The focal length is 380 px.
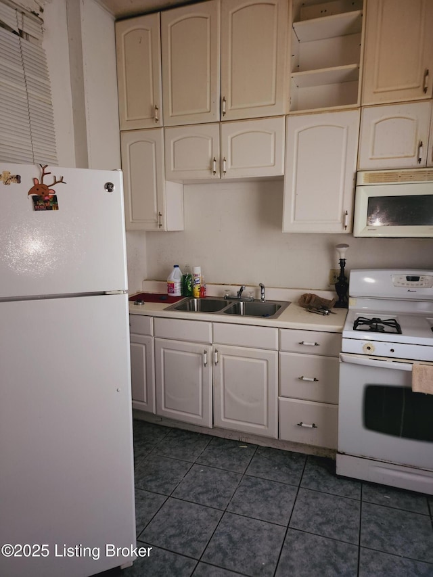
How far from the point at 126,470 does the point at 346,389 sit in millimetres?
1184

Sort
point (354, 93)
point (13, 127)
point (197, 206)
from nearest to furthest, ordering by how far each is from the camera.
point (13, 127)
point (354, 93)
point (197, 206)

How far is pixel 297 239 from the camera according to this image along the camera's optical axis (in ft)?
8.88

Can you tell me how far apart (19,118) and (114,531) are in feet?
6.67

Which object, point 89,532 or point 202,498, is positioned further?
point 202,498

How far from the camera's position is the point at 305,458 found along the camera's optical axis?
234 cm

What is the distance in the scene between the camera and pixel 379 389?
197 centimetres

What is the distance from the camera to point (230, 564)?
5.31ft

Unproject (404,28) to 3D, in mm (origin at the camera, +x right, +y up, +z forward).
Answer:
(997, 1375, 2018)

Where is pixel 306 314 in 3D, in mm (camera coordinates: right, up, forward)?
(559, -165, 2377)

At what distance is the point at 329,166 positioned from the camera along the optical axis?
225 cm

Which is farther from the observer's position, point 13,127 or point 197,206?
point 197,206

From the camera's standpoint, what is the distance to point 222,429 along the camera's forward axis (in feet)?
8.38

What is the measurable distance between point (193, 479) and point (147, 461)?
1.10 feet

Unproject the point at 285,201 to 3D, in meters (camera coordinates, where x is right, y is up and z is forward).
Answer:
(0.43, 0.54, 2.37)

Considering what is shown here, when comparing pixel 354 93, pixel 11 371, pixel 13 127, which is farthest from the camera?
pixel 354 93

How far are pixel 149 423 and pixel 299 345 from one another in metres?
1.28

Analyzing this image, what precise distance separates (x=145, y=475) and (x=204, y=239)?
1681 mm

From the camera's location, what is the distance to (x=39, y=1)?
83.7 inches

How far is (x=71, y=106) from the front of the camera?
238 centimetres

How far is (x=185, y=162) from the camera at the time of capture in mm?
2574

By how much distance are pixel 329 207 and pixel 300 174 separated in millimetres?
269

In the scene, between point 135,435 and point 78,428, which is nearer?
point 78,428
